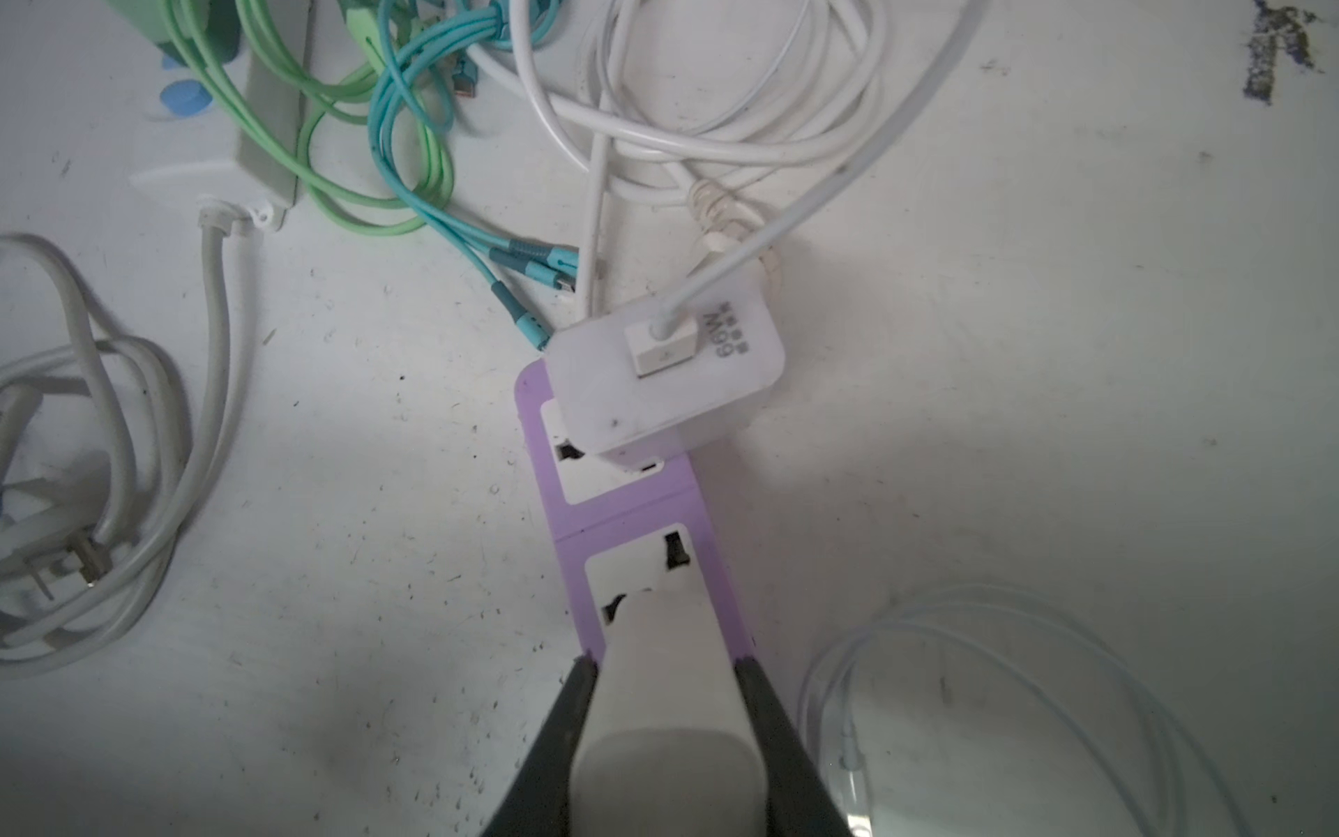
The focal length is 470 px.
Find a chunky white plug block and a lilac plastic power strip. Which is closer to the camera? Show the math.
Chunky white plug block: pixel (634, 420), depth ≈ 10.1 cm
Lilac plastic power strip: pixel (657, 503), depth ≈ 14.7 cm
Depths: 10.1 < 14.7
Closer: chunky white plug block
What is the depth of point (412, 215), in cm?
21.3
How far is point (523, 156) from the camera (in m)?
0.213
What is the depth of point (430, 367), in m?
0.197
